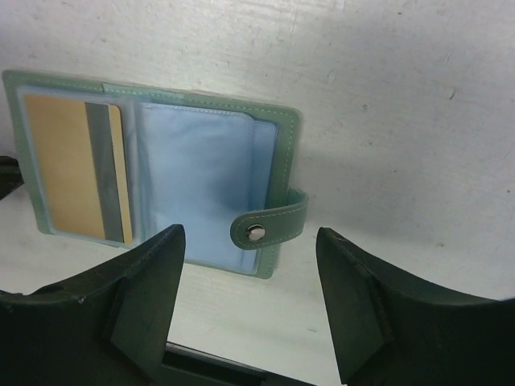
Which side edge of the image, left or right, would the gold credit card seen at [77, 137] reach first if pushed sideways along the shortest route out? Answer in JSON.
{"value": "left"}
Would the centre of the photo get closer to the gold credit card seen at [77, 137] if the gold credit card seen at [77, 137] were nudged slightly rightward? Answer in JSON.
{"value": "yes"}
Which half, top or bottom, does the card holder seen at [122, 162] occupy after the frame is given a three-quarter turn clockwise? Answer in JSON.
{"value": "bottom"}
